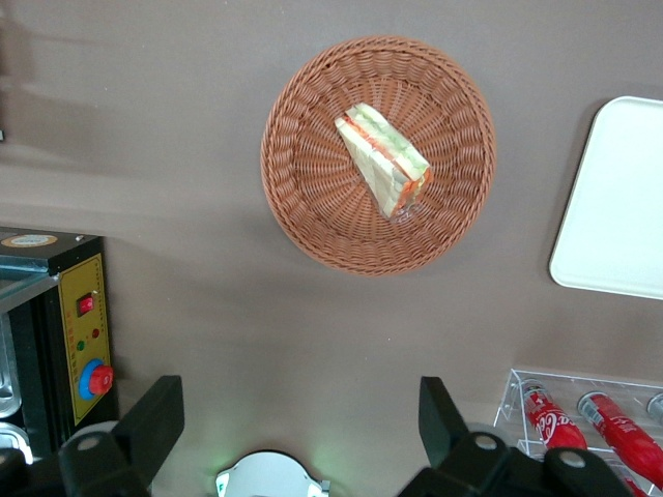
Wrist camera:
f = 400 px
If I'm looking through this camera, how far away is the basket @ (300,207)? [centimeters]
55.2 centimeters.
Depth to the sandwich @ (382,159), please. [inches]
17.8 inches.
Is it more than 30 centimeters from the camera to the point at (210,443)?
Yes.
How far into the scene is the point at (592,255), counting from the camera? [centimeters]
58.0 centimeters.
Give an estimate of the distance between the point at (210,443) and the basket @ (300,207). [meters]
0.452 meters.
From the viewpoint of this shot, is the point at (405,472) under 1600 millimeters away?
Yes.
